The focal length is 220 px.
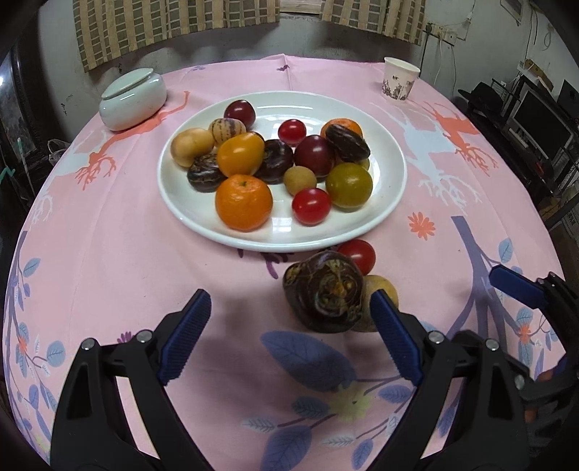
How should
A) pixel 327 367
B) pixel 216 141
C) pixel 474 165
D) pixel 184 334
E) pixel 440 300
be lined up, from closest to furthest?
1. pixel 184 334
2. pixel 327 367
3. pixel 440 300
4. pixel 216 141
5. pixel 474 165

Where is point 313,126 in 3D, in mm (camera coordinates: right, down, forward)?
(31, -133, 264)

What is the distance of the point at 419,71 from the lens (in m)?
0.282

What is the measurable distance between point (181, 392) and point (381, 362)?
14.7cm

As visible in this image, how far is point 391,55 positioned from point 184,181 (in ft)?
3.736

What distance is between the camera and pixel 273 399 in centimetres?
11.8

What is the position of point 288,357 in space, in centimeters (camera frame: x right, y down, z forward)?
(-0.1, 8.7, 13.6)

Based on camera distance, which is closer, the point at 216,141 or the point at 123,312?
the point at 123,312

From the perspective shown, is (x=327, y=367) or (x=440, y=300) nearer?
(x=327, y=367)

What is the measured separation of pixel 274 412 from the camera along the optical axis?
0.369 ft

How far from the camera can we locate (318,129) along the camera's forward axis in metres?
0.262

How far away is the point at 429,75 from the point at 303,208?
4.077 feet

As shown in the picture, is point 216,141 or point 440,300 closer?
point 440,300

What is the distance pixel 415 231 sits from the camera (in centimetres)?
19.4

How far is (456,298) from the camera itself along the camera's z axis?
15.7 cm

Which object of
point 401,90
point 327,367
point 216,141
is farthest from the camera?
point 401,90

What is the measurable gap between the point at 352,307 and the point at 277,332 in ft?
0.207

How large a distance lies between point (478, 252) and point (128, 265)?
0.359 metres

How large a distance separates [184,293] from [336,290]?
11.7 centimetres

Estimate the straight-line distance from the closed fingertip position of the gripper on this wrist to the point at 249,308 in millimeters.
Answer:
43

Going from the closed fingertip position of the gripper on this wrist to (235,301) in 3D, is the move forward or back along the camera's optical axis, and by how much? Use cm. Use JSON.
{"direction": "forward", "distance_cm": 2.4}

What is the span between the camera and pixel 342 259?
0.121 metres

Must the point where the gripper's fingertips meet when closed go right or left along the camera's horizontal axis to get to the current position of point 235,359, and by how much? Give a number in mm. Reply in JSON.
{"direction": "left", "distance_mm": 37}

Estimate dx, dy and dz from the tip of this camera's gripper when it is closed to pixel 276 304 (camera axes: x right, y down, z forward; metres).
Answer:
(-0.009, 0.019, 0.024)

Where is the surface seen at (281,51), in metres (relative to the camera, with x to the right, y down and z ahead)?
(-0.036, -0.785, 0.751)

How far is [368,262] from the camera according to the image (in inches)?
6.01

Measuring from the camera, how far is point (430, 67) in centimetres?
74.7
